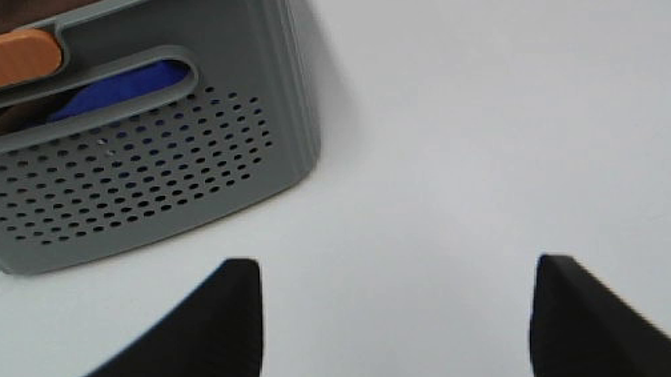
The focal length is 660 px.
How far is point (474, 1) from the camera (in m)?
0.587
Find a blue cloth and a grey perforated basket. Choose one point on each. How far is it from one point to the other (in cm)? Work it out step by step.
Blue cloth: at (128, 85), depth ≈ 34.1 cm
Grey perforated basket: at (87, 187), depth ≈ 37.1 cm
Gap in the image plane ≈ 6.5 cm
Depth gap = 37.1 - 34.1 = 3.0 cm
Straight-line distance = sqrt(gap in the image plane^2 + depth gap^2) = sqrt(6.5^2 + 3.0^2) = 7.2 cm
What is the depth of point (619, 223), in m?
0.423
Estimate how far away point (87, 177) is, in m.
0.366
